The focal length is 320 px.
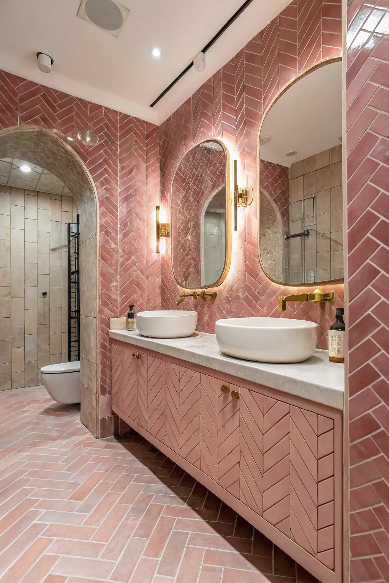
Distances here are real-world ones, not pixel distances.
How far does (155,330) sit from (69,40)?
198 centimetres

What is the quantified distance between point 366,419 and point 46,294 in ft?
13.7

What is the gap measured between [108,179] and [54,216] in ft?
6.69

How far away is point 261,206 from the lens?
1.89 metres

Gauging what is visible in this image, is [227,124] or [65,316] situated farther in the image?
[65,316]

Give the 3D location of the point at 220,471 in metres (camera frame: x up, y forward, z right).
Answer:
(-0.82, 1.45, 0.12)

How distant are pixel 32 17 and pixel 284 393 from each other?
252 cm

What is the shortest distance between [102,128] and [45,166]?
26.0 inches

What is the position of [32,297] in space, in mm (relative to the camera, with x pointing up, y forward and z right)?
(-77, 4152, -2124)

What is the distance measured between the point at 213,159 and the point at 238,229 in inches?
23.0

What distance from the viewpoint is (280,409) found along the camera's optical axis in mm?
1145

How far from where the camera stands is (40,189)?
4156 mm

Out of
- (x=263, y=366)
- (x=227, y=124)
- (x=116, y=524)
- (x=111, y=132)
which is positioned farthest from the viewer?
(x=111, y=132)

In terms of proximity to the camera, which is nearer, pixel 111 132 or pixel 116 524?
pixel 116 524

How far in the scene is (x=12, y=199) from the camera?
4035mm

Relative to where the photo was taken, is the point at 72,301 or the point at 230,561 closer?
the point at 230,561

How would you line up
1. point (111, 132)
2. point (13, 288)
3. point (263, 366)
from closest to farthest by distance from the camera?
point (263, 366), point (111, 132), point (13, 288)

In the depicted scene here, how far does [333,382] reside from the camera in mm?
1030

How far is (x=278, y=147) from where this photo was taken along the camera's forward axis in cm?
177

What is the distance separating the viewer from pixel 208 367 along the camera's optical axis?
5.00ft

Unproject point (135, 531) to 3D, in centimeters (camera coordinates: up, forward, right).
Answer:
(-117, 154, -29)

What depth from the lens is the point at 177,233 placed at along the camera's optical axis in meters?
2.71

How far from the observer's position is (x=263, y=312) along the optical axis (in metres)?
1.86
